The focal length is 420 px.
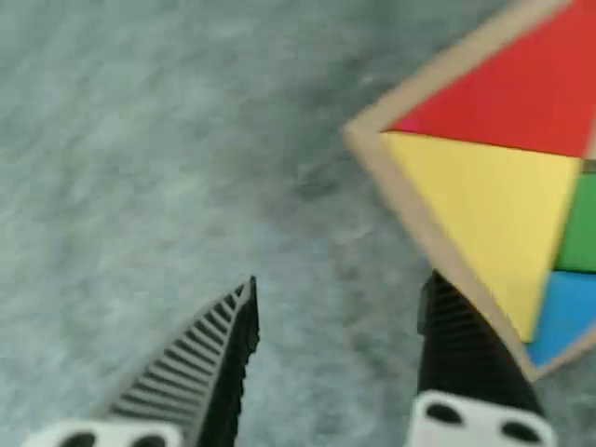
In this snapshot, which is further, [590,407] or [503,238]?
[590,407]

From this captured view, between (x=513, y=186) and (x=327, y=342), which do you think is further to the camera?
(x=327, y=342)

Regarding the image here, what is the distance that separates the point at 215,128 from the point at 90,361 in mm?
111

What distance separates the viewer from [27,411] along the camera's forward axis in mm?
183

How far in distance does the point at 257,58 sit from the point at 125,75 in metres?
0.049

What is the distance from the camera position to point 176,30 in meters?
0.151

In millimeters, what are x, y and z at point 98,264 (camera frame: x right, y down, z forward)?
(-78, 16, 167)

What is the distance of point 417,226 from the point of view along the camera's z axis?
0.498 ft

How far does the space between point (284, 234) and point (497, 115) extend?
8.6 cm

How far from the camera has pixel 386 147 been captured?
147 millimetres

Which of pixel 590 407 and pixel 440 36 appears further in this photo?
pixel 590 407

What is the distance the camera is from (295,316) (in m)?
0.169

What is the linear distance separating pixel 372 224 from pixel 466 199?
34 millimetres

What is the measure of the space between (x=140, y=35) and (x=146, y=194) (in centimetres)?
5.7

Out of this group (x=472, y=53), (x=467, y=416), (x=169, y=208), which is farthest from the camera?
(x=169, y=208)

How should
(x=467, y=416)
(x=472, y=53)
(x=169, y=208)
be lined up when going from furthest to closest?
(x=169, y=208), (x=472, y=53), (x=467, y=416)

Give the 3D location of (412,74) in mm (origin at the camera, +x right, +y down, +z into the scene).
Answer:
(41, -53, 151)

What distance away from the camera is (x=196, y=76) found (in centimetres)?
15.4

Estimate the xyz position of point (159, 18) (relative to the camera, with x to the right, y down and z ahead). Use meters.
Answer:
(-0.049, -0.073, 0.151)

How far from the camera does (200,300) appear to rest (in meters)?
0.170

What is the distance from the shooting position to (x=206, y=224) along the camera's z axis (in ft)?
0.536

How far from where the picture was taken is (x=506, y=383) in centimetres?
8.1
